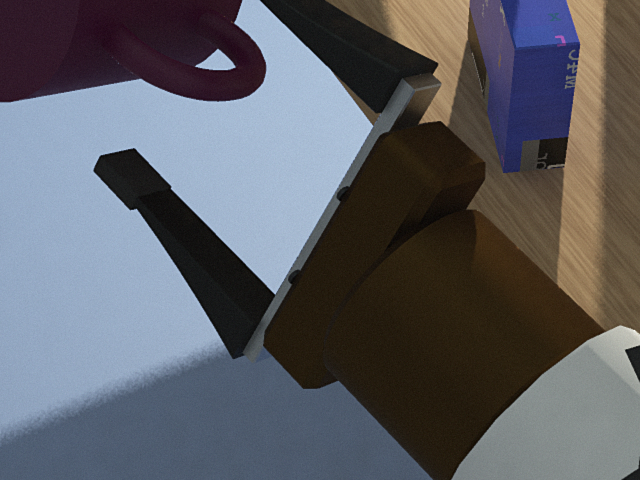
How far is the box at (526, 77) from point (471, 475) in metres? roughly 0.323 m
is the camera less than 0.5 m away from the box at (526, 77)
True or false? false
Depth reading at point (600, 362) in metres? roughly 0.511 m
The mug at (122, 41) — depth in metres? roughly 0.585 m
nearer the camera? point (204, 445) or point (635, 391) point (635, 391)
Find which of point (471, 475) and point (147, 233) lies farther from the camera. point (147, 233)
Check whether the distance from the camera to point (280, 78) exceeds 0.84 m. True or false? true
